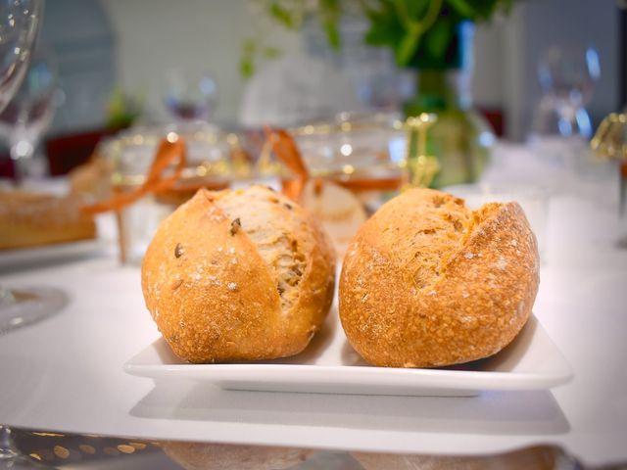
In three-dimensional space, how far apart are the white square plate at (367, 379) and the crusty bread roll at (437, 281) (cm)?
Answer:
5 centimetres.
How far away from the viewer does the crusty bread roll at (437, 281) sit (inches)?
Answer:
16 inches.
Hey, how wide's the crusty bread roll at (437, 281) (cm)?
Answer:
8 centimetres.
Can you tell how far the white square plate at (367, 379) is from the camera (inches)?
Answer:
15 inches.
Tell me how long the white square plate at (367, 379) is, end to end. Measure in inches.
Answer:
7 inches.
